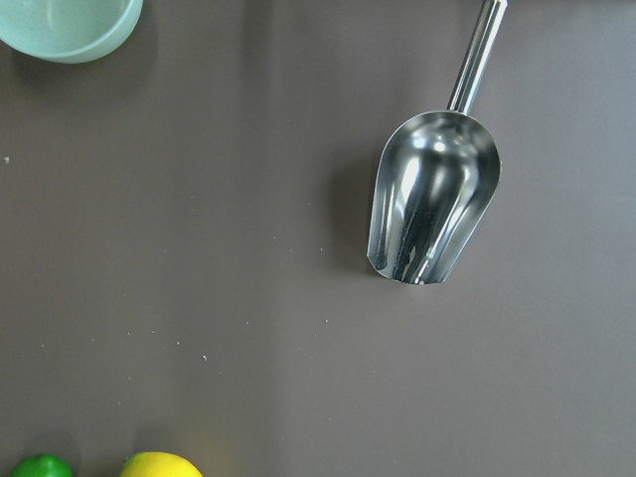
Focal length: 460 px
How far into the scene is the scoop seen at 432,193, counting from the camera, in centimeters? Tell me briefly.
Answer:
The distance between the lens and the scoop seen at 432,193 is 38.9 cm.
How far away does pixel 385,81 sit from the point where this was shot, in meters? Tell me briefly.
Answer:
Seen from the camera, pixel 385,81 lies at a depth of 0.414 m.
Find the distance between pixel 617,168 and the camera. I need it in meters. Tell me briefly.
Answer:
Pixel 617,168 is at a depth of 0.408 m.
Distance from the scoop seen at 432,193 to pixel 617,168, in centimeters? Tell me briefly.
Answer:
The scoop seen at 432,193 lies at a distance from pixel 617,168 of about 17.2 cm.
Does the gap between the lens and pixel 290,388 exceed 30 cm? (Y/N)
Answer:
Y
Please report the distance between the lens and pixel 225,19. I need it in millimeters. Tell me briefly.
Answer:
Pixel 225,19 appears at a camera distance of 419 mm.
